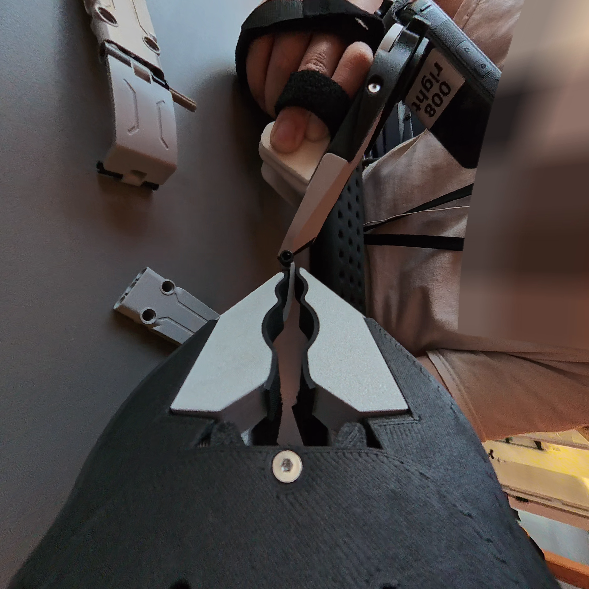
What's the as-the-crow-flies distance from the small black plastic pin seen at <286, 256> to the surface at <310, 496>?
About 124mm
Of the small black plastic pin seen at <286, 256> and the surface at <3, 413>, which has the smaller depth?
The surface at <3, 413>
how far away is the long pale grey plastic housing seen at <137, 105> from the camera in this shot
About 98mm
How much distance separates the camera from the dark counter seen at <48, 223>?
About 93mm
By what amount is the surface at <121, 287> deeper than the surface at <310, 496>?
About 64mm
